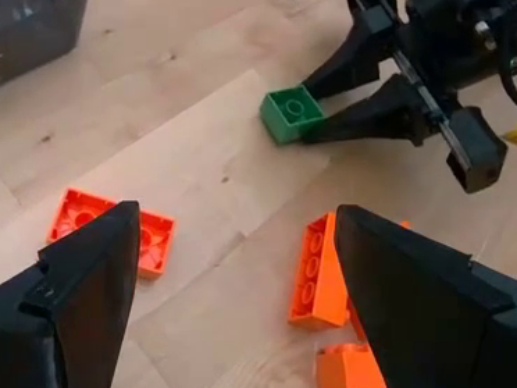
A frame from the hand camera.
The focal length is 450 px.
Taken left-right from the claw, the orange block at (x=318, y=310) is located 0.059 metres to the right.
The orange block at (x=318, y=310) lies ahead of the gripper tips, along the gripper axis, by 0.108 metres.
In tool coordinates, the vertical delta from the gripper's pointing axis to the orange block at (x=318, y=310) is 0.114 metres down.
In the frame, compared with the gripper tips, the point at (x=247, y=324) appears lower.
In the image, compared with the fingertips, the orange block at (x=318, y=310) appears lower.
